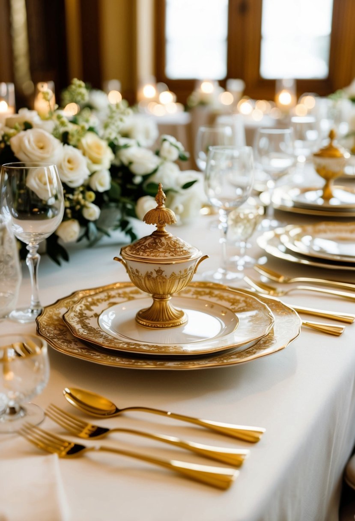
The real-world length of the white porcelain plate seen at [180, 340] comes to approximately 0.249 m.
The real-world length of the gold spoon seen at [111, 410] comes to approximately 0.205 m.
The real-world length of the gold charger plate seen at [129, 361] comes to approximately 0.288 m.
